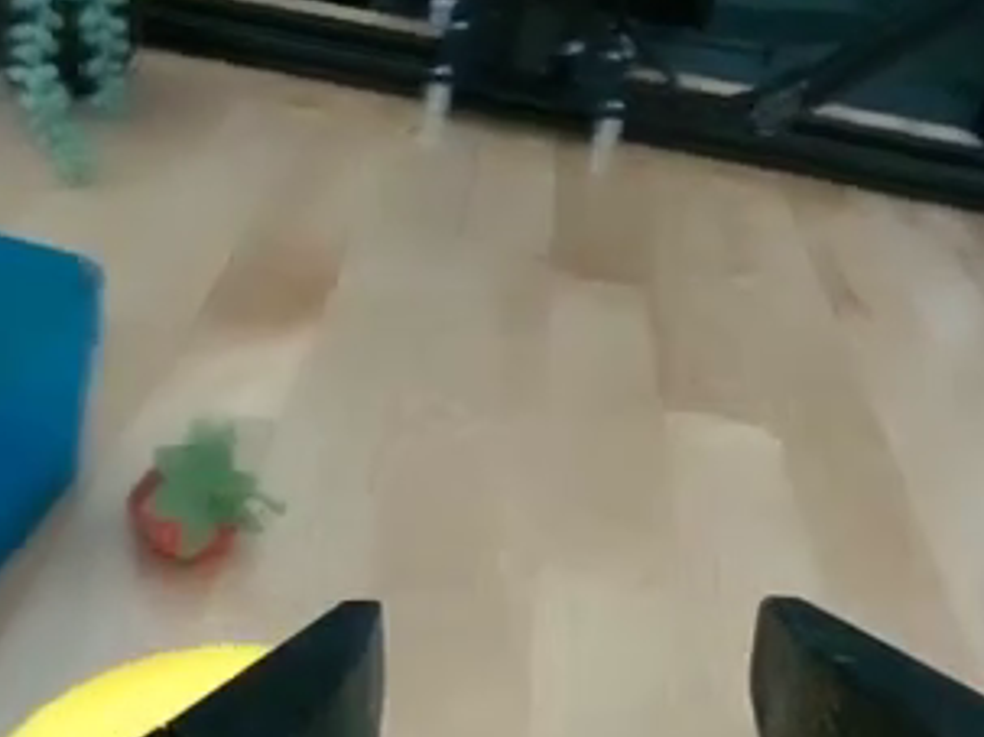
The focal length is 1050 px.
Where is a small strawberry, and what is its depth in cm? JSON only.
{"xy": [199, 501], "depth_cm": 29.1}
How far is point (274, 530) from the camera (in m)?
0.32
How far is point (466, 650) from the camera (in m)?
0.29
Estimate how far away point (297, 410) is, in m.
0.37
